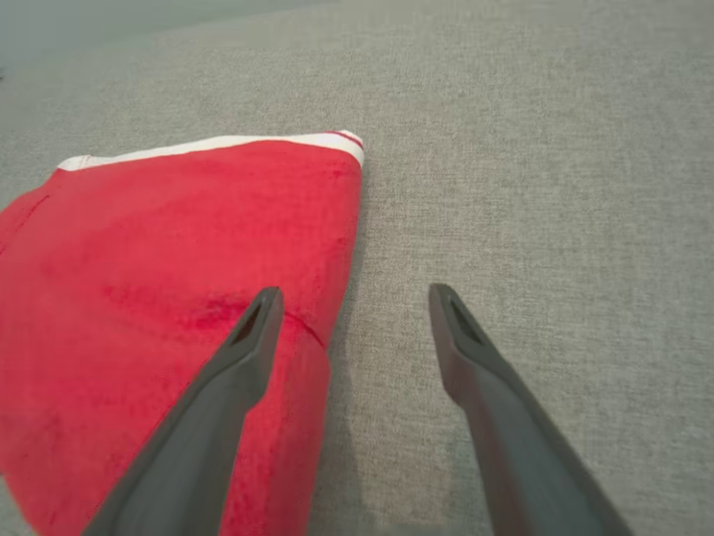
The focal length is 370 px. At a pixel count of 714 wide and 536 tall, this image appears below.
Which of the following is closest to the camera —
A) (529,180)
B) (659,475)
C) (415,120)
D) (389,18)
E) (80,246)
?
(659,475)

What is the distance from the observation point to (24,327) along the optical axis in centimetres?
12.4

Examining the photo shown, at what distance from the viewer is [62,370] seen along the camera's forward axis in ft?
0.38

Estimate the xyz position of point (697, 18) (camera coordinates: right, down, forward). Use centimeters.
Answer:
(17.6, -12.9, 18.5)

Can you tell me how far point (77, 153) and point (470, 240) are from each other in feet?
0.85

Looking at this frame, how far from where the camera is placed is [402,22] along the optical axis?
0.23 m

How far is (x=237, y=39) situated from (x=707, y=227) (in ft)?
0.97

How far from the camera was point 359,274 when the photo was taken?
157 mm

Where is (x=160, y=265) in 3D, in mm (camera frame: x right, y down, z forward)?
(-71, -1, 130)

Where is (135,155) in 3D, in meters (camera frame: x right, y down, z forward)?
(-0.106, -0.054, 0.171)

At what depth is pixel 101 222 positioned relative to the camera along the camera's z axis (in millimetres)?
142

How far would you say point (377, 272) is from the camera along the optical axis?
15.5 centimetres

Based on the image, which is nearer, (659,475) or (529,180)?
(659,475)

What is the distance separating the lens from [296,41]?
246 mm

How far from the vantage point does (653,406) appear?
0.12 metres

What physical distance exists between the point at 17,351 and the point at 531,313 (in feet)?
0.60

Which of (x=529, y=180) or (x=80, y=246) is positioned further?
(x=529, y=180)

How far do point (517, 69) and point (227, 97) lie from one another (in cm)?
16.9

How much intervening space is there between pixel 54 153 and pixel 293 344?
252mm

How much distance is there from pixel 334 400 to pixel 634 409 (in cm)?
10.0

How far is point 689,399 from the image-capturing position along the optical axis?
11.9cm

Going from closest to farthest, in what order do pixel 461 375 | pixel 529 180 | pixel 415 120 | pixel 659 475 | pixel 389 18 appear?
pixel 461 375
pixel 659 475
pixel 529 180
pixel 415 120
pixel 389 18

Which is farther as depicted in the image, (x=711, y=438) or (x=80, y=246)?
(x=80, y=246)
